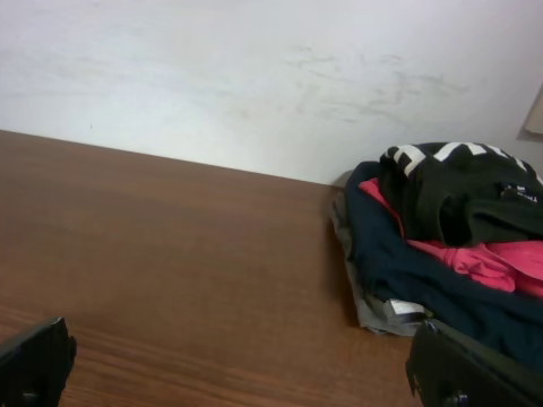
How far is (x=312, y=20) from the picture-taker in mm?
518

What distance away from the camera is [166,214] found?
0.471 metres

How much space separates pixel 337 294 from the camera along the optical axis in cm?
38.6

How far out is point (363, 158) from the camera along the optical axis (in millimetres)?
604

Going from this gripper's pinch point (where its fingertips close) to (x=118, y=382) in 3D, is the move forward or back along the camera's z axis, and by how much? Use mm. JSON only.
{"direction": "forward", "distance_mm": 163}

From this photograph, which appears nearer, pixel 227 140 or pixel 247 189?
pixel 247 189

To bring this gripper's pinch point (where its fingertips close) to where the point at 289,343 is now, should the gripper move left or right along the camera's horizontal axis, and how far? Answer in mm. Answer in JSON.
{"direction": "right", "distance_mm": 23}

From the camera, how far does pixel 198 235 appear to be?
0.439m

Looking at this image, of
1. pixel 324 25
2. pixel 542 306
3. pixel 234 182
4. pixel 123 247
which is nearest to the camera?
pixel 542 306

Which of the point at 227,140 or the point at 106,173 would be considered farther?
the point at 227,140

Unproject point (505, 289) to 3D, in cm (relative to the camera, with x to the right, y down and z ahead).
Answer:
(21.1, 7.9, 35.0)

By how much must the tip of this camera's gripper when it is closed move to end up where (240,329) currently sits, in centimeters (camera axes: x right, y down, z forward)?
(-2.0, 7.7, 22.9)

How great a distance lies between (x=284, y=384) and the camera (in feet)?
0.926

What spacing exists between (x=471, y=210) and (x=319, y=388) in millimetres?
200

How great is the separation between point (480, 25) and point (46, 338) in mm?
602

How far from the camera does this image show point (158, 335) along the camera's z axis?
301mm

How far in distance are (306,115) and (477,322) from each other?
0.374 meters

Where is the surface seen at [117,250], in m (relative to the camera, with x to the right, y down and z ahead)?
(-0.169, 0.051, 0.389)

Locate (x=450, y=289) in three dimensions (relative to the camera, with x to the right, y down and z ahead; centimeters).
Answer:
(15.1, 7.3, 32.4)

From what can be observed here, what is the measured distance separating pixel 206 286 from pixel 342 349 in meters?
0.140

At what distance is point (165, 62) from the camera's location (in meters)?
0.559

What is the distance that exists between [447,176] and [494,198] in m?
0.049

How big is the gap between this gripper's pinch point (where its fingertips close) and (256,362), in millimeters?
221

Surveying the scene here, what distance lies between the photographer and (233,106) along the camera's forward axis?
1.910ft

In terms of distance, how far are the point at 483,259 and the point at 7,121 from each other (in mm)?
751

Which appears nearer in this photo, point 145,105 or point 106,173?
point 106,173

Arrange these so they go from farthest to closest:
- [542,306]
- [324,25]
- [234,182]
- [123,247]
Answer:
[234,182]
[324,25]
[123,247]
[542,306]
